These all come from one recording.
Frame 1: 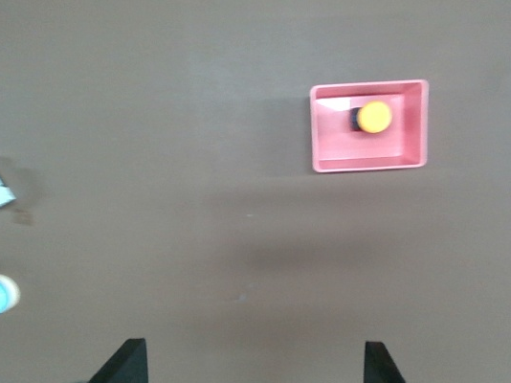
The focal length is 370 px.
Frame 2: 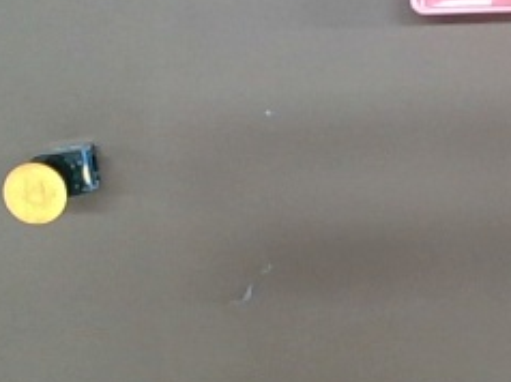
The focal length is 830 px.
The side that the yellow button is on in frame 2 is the left.
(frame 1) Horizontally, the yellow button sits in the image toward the right.
